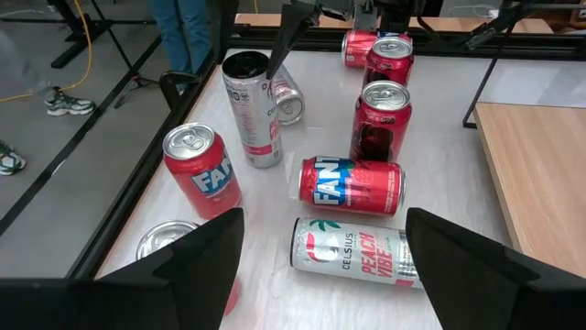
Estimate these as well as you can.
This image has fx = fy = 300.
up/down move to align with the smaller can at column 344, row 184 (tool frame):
7.9 cm down
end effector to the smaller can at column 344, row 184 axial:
21.7 cm
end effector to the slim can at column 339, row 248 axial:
15.7 cm
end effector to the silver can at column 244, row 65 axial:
25.5 cm
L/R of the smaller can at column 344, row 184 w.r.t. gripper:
right
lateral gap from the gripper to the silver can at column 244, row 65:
6.8 cm left
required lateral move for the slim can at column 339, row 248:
right
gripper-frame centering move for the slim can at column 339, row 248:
3.3 cm right, 12.3 cm down
